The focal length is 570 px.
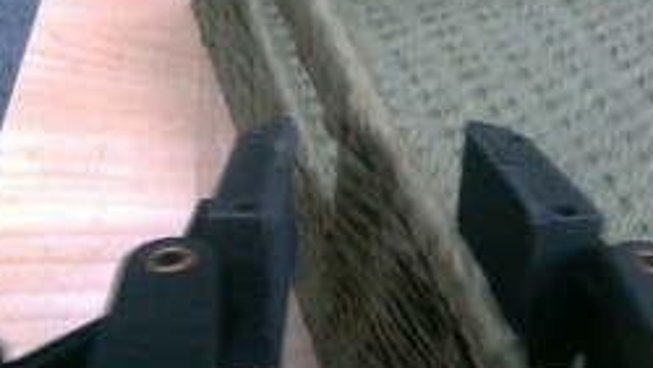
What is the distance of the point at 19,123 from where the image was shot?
0.23 m

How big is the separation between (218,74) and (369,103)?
0.16m

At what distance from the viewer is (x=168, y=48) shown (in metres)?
0.25

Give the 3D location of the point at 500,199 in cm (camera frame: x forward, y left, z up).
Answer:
(8.6, -2.6, -0.2)

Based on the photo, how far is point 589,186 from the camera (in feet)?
0.76

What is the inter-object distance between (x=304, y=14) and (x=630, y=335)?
0.257ft

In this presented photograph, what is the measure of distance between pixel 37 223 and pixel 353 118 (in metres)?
0.16

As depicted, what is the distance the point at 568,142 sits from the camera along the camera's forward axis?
0.24 m

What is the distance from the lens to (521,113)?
24.9 cm

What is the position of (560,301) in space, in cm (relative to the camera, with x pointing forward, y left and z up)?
(7.8, -3.2, -1.6)

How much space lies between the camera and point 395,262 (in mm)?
96

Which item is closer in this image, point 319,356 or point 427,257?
point 427,257

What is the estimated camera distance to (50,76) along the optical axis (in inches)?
9.43

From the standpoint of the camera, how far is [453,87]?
253 mm

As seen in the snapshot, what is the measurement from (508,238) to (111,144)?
0.18m

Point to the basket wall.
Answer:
(293, 9)

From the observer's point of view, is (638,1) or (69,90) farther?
(638,1)

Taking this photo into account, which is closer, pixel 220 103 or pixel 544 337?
pixel 544 337
